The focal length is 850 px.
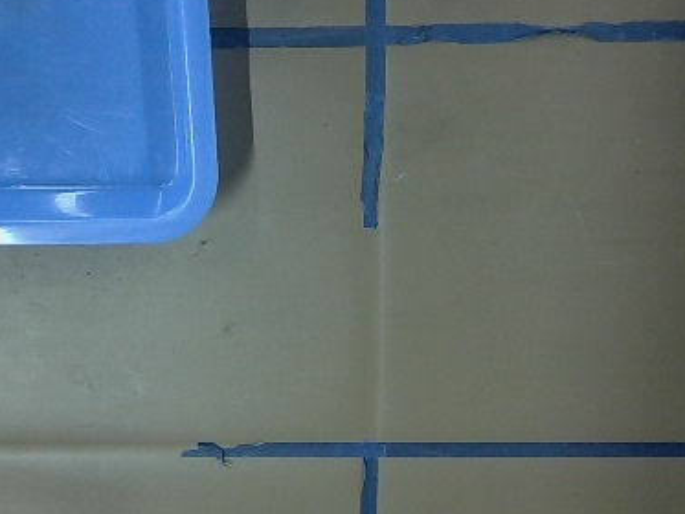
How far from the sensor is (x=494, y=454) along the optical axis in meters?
0.510

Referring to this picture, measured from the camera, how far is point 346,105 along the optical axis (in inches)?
17.42

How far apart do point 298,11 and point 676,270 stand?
0.816 ft

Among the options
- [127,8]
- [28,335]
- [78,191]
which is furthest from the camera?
[28,335]

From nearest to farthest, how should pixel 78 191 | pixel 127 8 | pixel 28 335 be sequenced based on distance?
pixel 127 8 < pixel 78 191 < pixel 28 335

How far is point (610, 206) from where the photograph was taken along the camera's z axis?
0.459 meters

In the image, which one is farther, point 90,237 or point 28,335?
point 28,335

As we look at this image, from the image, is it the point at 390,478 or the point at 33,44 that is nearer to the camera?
the point at 33,44

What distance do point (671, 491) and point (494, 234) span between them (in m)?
0.198

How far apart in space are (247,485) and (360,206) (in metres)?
0.188

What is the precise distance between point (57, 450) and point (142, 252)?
0.139 metres

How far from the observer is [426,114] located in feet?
1.457

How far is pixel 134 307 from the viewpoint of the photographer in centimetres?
47.9

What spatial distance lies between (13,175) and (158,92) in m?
0.093

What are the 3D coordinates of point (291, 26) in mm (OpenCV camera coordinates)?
(-26, -117, 430)

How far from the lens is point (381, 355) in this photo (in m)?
0.488

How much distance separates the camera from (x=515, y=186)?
1.497 feet

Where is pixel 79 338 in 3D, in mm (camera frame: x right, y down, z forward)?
(-151, 47, 486)

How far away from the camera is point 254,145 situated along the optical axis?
17.69 inches

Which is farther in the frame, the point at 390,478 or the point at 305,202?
the point at 390,478

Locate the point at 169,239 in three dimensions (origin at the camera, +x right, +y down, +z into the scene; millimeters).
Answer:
(-89, -9, 434)

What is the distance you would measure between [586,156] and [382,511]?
24.4 cm

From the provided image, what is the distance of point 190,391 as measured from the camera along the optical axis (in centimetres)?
49.7
